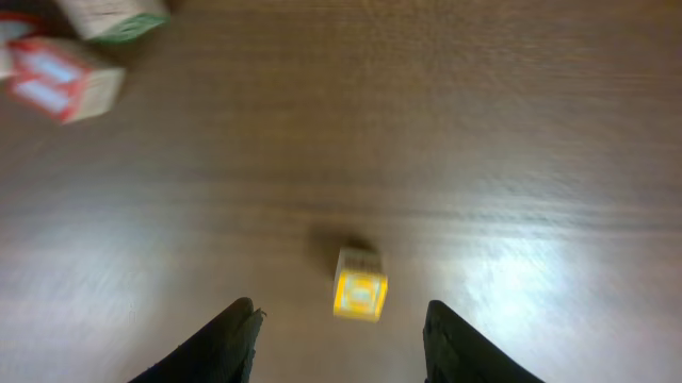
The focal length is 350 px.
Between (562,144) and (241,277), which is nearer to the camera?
(562,144)

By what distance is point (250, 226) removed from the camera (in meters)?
0.222

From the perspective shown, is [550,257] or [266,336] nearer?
[550,257]

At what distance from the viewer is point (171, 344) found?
26.4 centimetres

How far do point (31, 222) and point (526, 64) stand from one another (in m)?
0.316

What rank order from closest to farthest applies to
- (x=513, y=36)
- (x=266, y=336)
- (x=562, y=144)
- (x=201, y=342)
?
1. (x=201, y=342)
2. (x=513, y=36)
3. (x=562, y=144)
4. (x=266, y=336)

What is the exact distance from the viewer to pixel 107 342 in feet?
0.868

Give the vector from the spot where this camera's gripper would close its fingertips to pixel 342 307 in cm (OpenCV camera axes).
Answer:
(0.3, 3.9, 12.3)

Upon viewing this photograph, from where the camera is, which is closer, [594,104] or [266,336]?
[594,104]

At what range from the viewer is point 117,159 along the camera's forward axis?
20.6cm

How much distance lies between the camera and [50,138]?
202mm

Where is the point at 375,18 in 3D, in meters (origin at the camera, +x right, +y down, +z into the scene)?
(0.019, -0.087, 0.174)

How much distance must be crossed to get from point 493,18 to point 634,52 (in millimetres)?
77

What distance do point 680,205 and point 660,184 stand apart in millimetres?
22

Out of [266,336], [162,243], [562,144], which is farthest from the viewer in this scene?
[266,336]

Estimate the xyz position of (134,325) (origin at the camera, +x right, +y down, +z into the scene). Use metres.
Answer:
(-0.152, 0.101, 0.257)

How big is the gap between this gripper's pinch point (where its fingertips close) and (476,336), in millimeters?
38

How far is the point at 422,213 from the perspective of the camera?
21.7cm

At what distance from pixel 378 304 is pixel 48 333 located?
25.4 cm

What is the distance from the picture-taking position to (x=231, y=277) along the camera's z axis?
0.238 m

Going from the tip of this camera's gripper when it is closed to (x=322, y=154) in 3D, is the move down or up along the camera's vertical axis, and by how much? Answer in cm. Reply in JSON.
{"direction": "up", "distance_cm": 5.6}

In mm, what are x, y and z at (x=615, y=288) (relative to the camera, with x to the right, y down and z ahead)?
(192, 68, 237)

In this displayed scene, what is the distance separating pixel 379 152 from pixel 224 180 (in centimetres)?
9.5

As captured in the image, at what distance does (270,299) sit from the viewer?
24.6 centimetres

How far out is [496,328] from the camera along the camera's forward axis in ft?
0.829

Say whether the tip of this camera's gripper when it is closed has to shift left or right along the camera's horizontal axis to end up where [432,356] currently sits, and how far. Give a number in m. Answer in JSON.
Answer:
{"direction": "right", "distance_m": 0.024}

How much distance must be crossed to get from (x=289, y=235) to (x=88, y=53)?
5.82 inches
